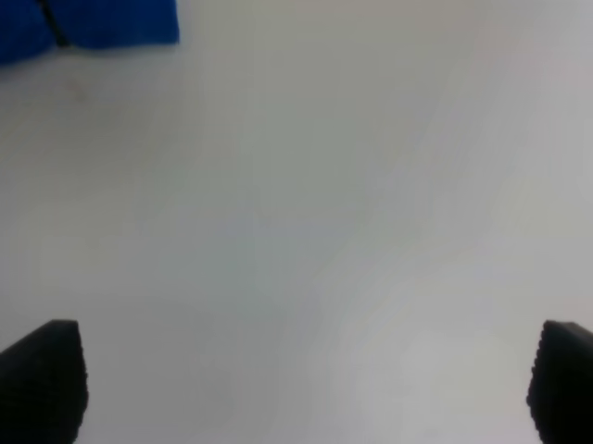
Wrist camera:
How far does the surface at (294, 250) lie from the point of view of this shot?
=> About 37.9cm.
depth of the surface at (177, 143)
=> Approximately 36.9cm.
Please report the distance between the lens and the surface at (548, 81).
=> Close to 40.0cm.
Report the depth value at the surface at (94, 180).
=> Somewhere near 36.4cm.
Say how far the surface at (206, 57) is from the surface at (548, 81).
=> 24.0cm
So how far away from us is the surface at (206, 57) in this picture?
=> Approximately 37.1cm.
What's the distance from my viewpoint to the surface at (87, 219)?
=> Roughly 36.3cm from the viewpoint.
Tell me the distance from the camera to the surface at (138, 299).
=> Maybe 36.8cm.
